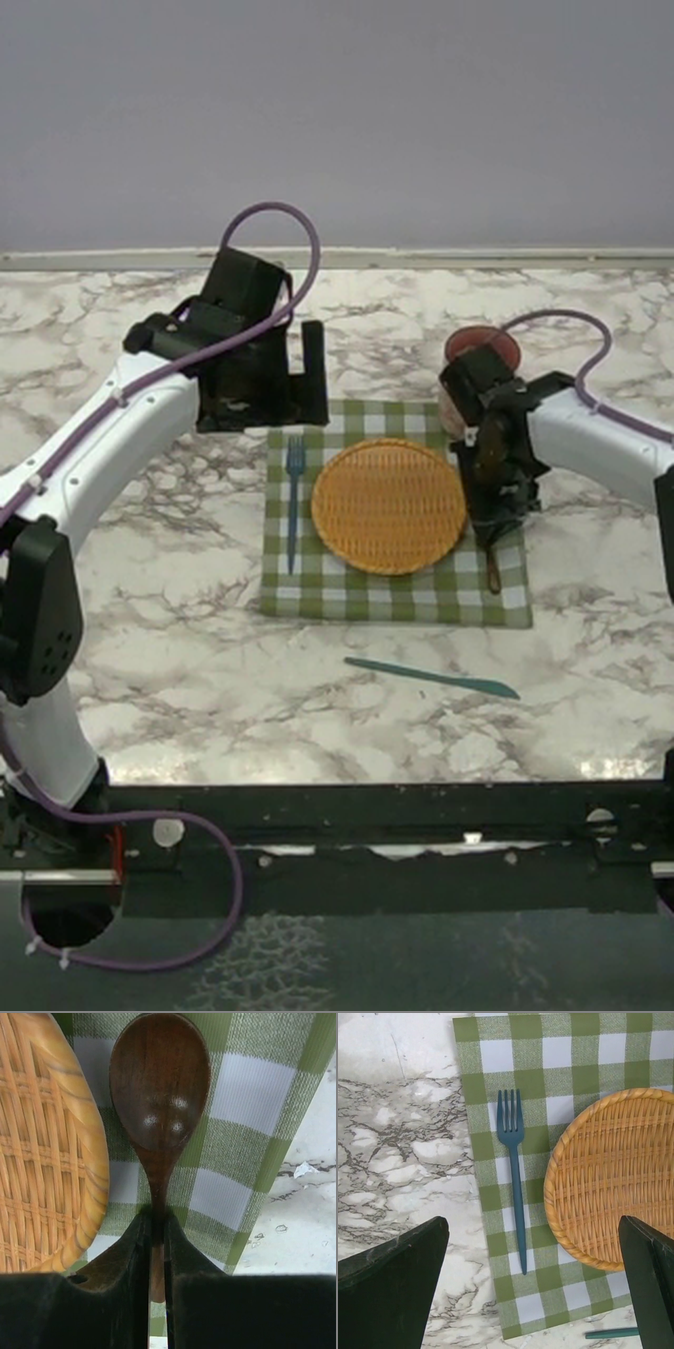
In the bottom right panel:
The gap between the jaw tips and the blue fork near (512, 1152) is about 12.8 cm.
